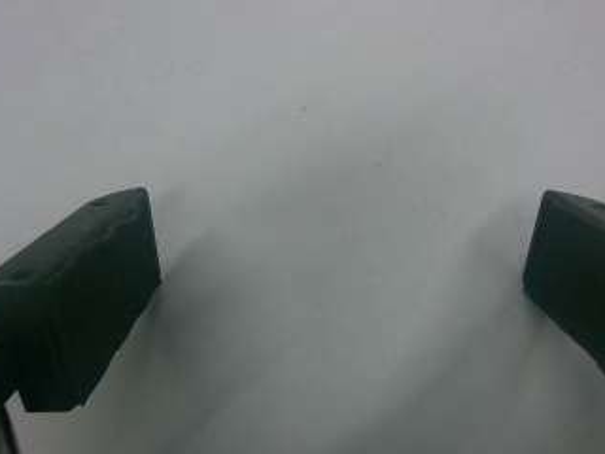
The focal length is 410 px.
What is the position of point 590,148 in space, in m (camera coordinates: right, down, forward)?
(0.078, -0.021, 0.109)

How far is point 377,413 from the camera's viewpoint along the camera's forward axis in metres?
0.086

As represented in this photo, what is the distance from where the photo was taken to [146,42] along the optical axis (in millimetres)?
130

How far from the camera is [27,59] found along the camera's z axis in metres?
0.129

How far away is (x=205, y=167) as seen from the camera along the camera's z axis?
0.365 feet

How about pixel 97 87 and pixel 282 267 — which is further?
pixel 97 87

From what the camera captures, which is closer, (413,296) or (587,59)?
(413,296)

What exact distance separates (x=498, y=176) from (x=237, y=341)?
78 millimetres

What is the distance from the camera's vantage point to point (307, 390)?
0.088 metres

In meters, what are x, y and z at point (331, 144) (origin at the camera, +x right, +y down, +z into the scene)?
(0.008, -0.023, 0.113)

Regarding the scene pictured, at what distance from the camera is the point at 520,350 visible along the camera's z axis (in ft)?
0.292

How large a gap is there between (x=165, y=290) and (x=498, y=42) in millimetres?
121

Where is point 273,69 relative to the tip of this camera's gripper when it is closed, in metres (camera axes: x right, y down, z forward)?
(-0.022, -0.050, 0.013)

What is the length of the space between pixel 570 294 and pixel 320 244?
0.175ft

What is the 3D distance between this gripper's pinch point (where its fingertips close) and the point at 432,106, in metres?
0.044

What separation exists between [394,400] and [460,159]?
0.209 feet

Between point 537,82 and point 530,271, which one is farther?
point 537,82

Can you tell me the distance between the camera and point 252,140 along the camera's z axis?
0.374 ft

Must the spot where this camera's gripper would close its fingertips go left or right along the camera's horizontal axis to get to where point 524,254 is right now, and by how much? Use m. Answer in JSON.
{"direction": "right", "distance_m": 0.041}

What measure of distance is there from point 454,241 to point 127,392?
83mm

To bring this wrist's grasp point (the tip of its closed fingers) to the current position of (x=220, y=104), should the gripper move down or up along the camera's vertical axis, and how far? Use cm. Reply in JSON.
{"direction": "up", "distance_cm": 3.7}

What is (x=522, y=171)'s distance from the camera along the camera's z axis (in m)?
0.107

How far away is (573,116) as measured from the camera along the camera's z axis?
11.3cm

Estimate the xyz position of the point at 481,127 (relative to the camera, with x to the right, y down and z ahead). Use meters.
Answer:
(0.050, -0.028, 0.113)

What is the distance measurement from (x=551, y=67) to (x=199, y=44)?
107mm
